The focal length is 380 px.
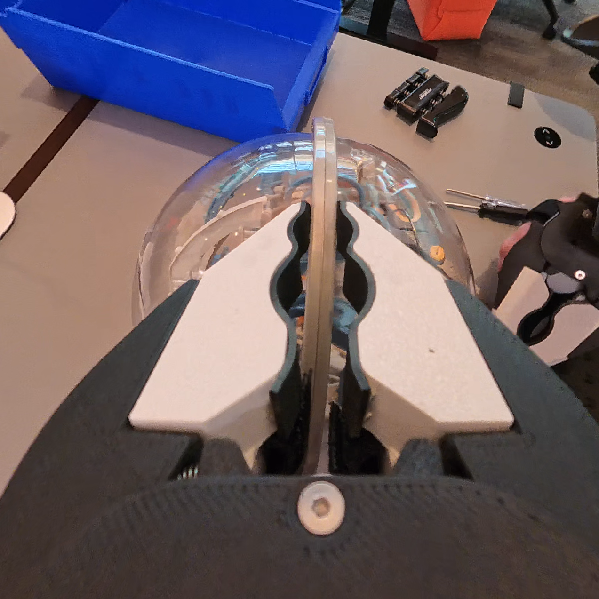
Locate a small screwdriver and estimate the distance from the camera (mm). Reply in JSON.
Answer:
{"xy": [484, 209], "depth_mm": 385}

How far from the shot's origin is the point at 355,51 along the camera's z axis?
46.1 centimetres

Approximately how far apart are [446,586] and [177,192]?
7.15 inches

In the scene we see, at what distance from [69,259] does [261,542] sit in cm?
37.3

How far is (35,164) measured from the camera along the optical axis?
0.38 metres

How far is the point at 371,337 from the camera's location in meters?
0.08

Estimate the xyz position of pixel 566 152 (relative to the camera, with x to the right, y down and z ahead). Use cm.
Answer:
(33.3, -18.4, 42.8)

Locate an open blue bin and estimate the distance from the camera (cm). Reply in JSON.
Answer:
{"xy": [166, 23], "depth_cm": 45.2}

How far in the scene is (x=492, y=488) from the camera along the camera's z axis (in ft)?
0.19

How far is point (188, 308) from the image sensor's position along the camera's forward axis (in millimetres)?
89

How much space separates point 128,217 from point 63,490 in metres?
0.35

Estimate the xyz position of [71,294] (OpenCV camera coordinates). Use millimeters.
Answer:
(-197, -9, 348)

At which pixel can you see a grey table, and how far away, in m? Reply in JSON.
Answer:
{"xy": [19, 282], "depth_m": 0.348}

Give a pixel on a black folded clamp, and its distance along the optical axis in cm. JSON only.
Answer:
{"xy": [425, 101], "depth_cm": 41.6}

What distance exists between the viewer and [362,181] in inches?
6.70

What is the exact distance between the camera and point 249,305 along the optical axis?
0.09m

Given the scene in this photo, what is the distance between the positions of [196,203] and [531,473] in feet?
0.53

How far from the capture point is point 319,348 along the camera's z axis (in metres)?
0.13

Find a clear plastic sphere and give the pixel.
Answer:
(244, 184)
